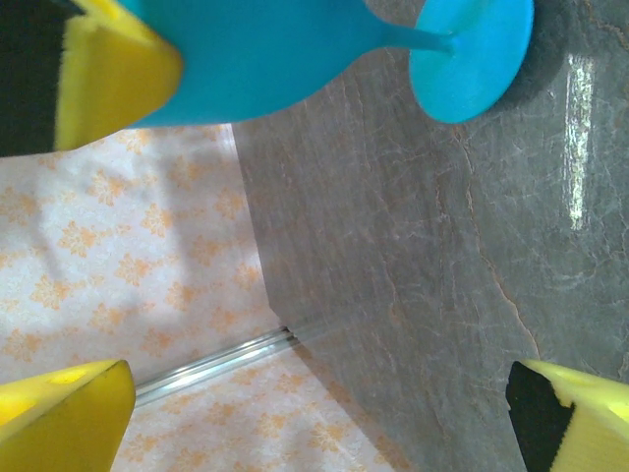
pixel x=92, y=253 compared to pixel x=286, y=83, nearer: pixel x=286, y=83
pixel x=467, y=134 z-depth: 8.6 in
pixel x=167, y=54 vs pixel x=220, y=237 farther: pixel x=220, y=237
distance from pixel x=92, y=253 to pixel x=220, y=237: 8.2 in
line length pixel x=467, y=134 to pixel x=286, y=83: 5.0 in
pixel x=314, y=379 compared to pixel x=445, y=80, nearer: pixel x=445, y=80
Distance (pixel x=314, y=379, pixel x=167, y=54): 25.3 in
